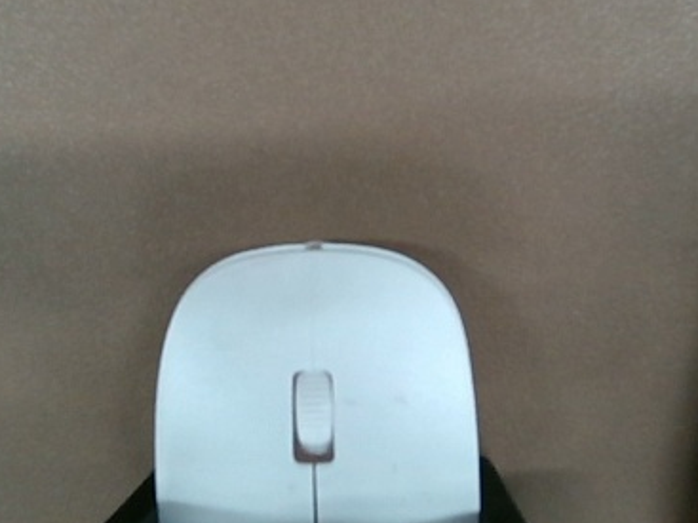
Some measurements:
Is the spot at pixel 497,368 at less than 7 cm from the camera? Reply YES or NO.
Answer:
NO
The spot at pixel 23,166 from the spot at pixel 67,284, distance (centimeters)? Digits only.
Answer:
2.4
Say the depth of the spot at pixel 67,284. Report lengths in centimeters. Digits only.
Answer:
14.4
